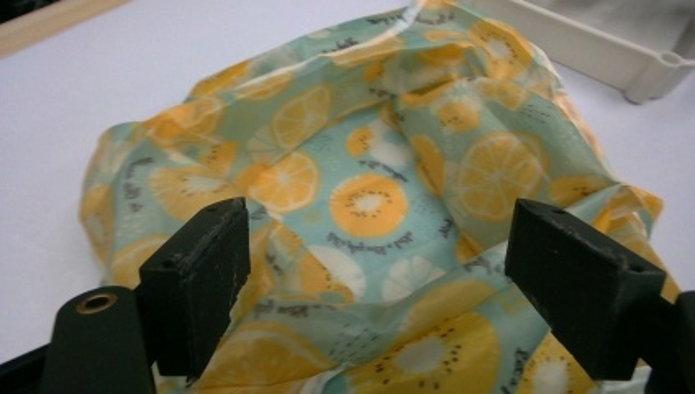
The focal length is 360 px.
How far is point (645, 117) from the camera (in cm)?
27.0
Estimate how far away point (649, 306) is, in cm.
6.3
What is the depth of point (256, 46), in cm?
30.8
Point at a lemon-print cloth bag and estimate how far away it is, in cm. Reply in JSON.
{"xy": [382, 130], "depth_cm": 25.2}
